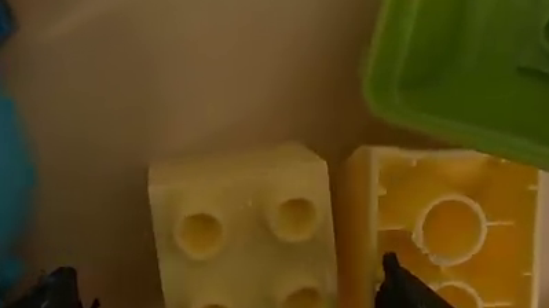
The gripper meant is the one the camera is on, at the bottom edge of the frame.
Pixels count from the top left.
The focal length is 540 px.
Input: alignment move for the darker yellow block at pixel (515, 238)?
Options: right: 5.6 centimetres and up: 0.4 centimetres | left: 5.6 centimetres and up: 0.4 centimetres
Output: right: 5.6 centimetres and up: 0.4 centimetres
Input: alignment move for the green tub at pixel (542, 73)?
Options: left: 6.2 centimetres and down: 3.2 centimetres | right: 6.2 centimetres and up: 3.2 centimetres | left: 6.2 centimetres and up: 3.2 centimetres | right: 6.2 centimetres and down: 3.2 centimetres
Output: right: 6.2 centimetres and up: 3.2 centimetres
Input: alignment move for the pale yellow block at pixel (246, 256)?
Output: Right: 0.4 centimetres and up: 0.5 centimetres
